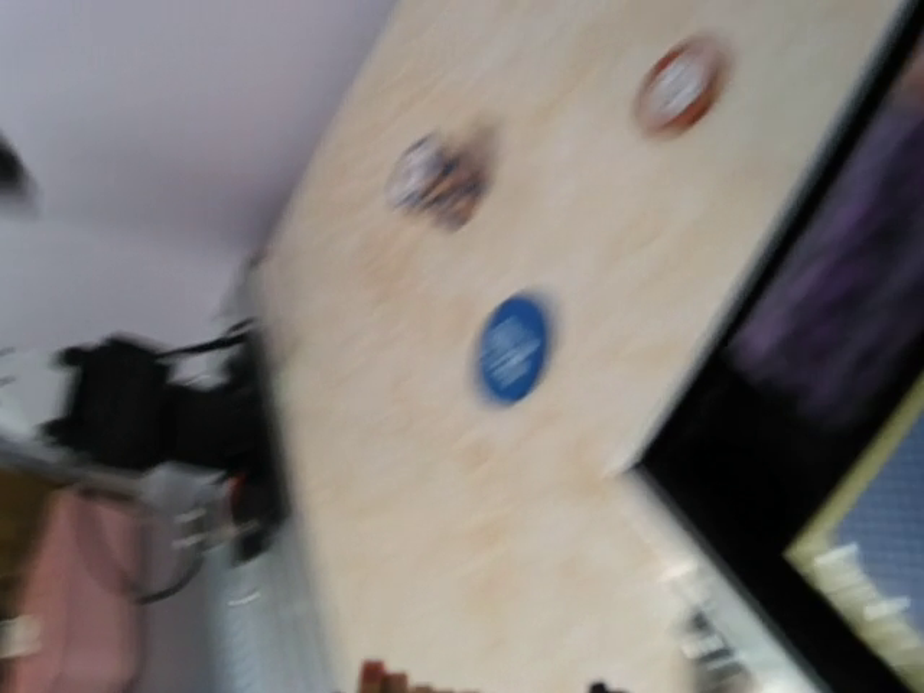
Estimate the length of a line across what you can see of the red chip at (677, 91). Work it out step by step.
Actual size ≈ 4.4 cm
Edge pixels: (642, 127), (723, 46)
Apparent size = √((723 - 642)² + (127 - 46)²) = 115 px
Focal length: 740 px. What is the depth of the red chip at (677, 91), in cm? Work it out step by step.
Depth = focal length × actual size / apparent size = 740 × 4.4 / 115 = 28.3 cm
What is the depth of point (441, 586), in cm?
31.1
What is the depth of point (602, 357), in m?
0.27
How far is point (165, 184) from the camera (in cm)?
61.3
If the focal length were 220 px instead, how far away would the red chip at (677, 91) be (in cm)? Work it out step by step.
Depth = focal length × actual size / apparent size = 220 × 4.4 / 115 = 8.4 cm
